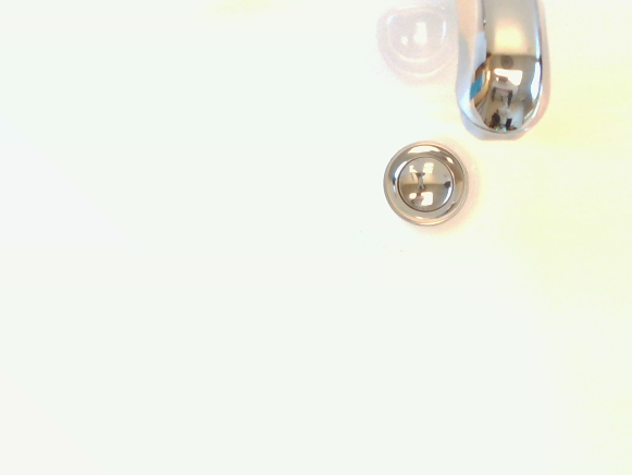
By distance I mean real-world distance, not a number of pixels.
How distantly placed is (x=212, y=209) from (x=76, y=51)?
4.69 inches

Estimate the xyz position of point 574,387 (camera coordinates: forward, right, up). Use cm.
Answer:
(35.0, 13.7, -7.9)

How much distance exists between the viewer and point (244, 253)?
36.7 cm

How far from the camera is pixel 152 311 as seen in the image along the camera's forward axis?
1.208ft

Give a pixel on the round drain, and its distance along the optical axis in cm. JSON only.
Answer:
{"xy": [425, 183], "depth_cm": 35.9}

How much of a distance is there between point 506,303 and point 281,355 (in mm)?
125

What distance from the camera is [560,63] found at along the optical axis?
0.361 meters

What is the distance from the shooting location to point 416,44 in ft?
1.214

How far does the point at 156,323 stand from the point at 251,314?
5.3 centimetres

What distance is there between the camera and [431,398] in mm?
355

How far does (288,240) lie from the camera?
0.366m

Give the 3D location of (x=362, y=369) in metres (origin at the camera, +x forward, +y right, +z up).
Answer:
(0.358, 0.025, -0.072)

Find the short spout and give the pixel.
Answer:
(506, 60)

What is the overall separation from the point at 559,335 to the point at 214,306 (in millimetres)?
187

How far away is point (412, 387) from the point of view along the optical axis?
0.356m

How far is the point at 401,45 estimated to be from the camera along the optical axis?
37.1cm
